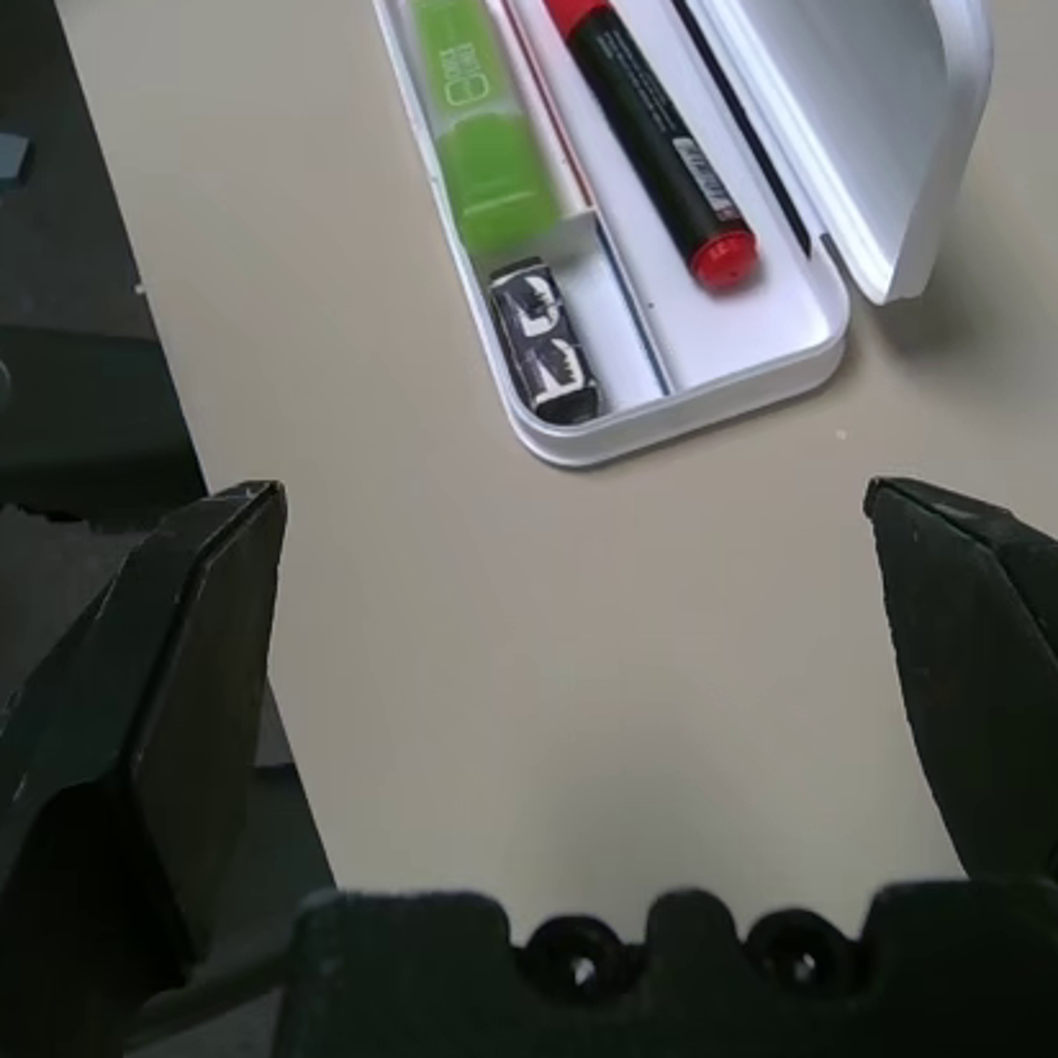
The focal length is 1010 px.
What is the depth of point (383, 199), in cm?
29.6
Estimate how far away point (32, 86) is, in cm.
142.2
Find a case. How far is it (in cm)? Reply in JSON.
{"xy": [802, 8], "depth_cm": 23.6}
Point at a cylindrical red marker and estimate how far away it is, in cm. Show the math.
Location: (704, 222)
Edges: (616, 136), (672, 104)
Apparent size = sqrt((672 - 616)^2 + (136 - 104)^2) = 64 px
Physical size: about 1.7 cm
Distance = focal length * physical size / apparent size = 1010 * 1.7 / 64 = 26.8 cm
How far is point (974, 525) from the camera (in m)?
0.10
